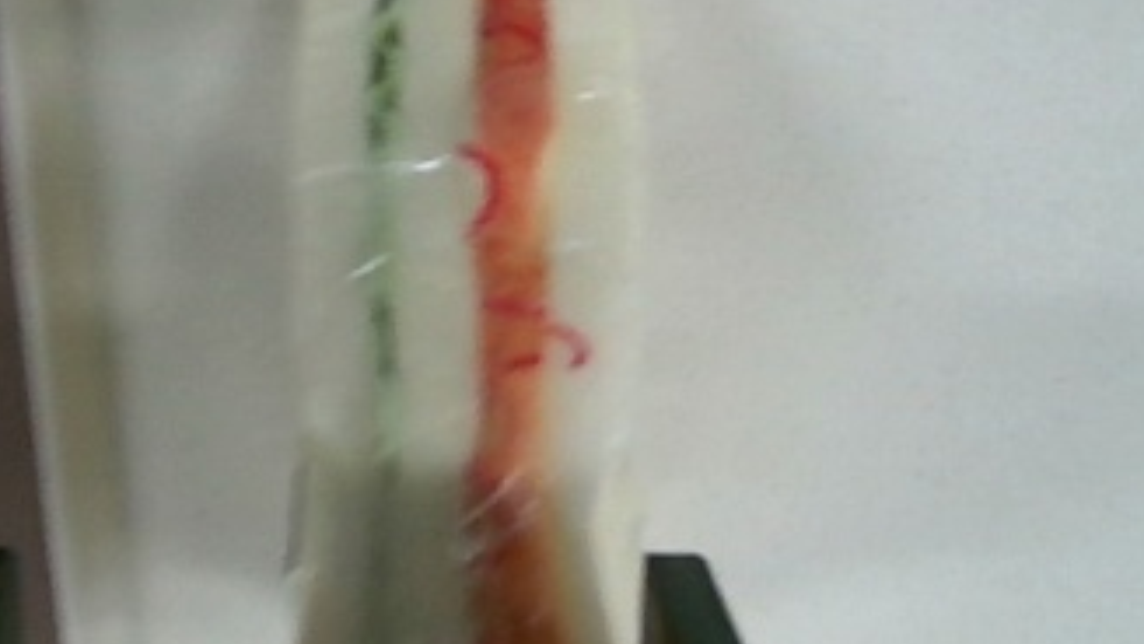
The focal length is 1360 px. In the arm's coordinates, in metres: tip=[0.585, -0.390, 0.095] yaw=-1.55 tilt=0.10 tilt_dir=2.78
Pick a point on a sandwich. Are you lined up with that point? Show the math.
Sandwich: pixel (467, 386)
Going straight down, the gripper lands at: (341, 581)
Error right in the picture ~ 0.015 m
Error up in the picture ~ 0.024 m
Picture right, in the arm's axes = (cos(yaw), sin(yaw)) = (cos(-1.55), sin(-1.55)) = (0.021, -1.000)
Picture up, in the arm's axes = (-sin(yaw), cos(yaw)) = (1.000, 0.021)
Move = error right * picture right + error up * picture up = 0.015 * (0.021, -1.000) + 0.024 * (1.000, 0.021) = (0.024, -0.014) m
New position = tip + move = (0.585, -0.390) + (0.024, -0.014) = (0.609, -0.404) m
Distance to move = sqrt(0.024**2 + (-0.014)**2) = 0.028 m
Lined up (within 0.02 m)? 0.028 >= 0.02, so no
